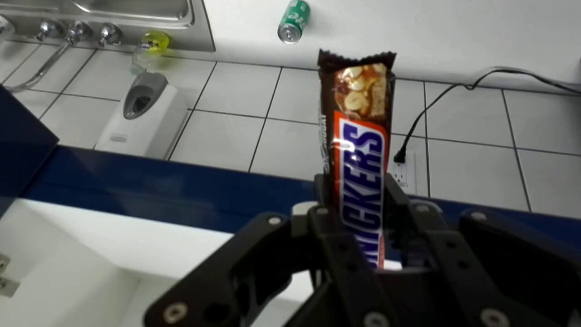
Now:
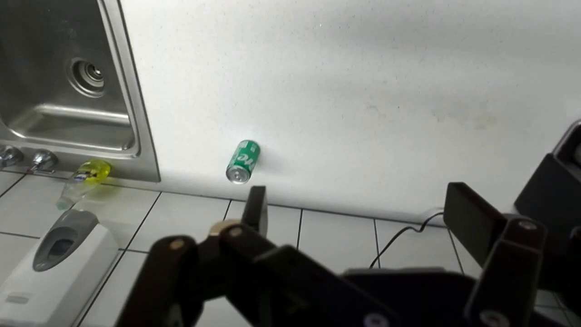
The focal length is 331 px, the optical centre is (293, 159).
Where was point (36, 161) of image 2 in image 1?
[104, 33]
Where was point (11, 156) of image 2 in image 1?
[81, 31]
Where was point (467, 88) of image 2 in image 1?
out of view
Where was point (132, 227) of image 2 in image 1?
[196, 91]
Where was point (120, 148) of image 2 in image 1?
[176, 17]
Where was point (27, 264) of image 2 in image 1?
[118, 114]
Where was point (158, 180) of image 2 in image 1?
[213, 49]
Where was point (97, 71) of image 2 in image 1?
out of view
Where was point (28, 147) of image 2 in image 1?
[94, 21]
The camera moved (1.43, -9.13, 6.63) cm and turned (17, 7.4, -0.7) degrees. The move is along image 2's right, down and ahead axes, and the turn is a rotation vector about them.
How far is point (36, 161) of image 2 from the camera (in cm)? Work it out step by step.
Same point in image 1: (104, 33)
Lens distortion: small
With the camera's turn undone = (104, 33) rotated by (-17, -7.4, 0.7) degrees = (59, 129)
Parallax in y = 129 - 161 = -32 px
Pixels from centre = 129 - 159 = -30 px
Depth = (focal length * move down - pixels from centre * move ahead) / parallax = (331 * (-9.13) - (-30) * 6.63) / (-32) = (-3022.03 - (-198.9)) / (-32) = -2823.13 / (-32) = 88.2 cm
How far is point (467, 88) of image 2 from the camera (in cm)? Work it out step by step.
Same point in image 1: out of view, so can't triangulate
Depth by eye: about 67.2 cm
